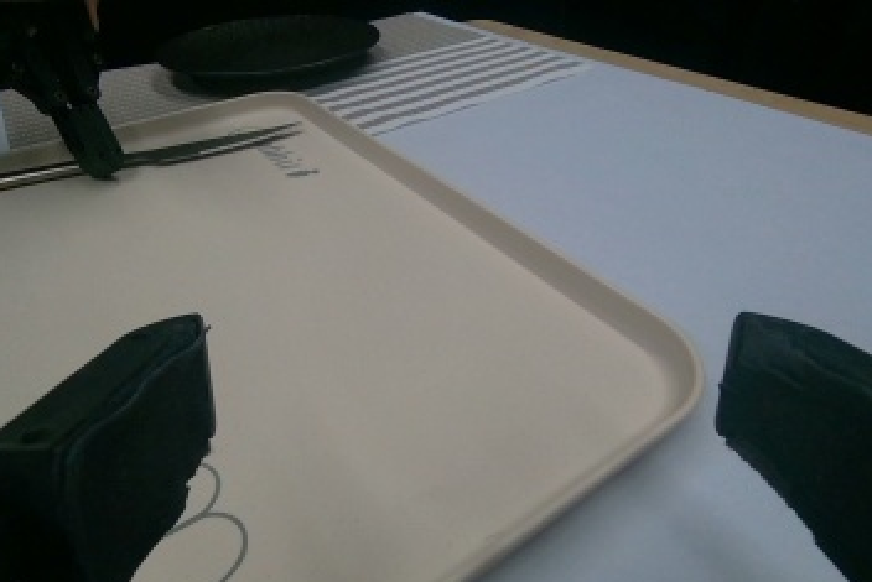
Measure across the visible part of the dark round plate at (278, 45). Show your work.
Real size ≈ 20.4 cm
Opposite edges: (159, 55), (376, 40)
Apparent size = √((376 - 159)² + (55 - 40)²) = 218 px
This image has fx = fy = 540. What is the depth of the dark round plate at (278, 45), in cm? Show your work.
Depth = focal length × real size / apparent size = 540 × 20.4 / 218 = 50.5 cm
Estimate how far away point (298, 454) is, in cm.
17.9
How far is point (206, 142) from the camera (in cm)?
37.3
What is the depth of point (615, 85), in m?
0.448
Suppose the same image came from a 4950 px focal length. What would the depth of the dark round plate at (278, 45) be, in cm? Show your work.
Depth = focal length × real size / apparent size = 4950 × 20.4 / 218 = 463.2 cm
